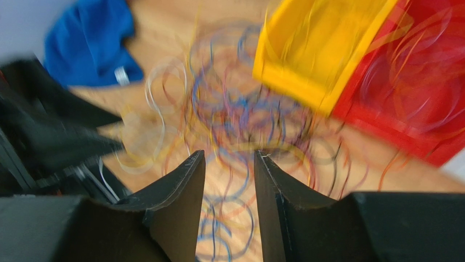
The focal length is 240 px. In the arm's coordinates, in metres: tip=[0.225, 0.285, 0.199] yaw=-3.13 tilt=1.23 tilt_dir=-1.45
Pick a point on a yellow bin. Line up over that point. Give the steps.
Yellow bin: at (318, 32)
Where the gripper would land: (270, 185)
Gap right in the image ~ 0.090 m
Gap up in the image ~ 0.224 m
Image right, in the arm's axes = (cos(yaw), sin(yaw)) = (cos(-3.13), sin(-3.13)) = (-1.000, -0.012)
Image up, in the arm's axes = (-sin(yaw), cos(yaw)) = (0.012, -1.000)
Move = gap right * image right + gap up * image up = 0.090 * (-1.000, -0.012) + 0.224 * (0.012, -1.000) = (-0.087, -0.225) m
Target = tip + move = (0.225, 0.285) + (-0.087, -0.225) = (0.138, 0.060) m
Length of the move = sqrt((-0.087)**2 + (-0.225)**2) = 0.241 m
Lined up already (within 0.02 m)? 0.241 >= 0.02, so no
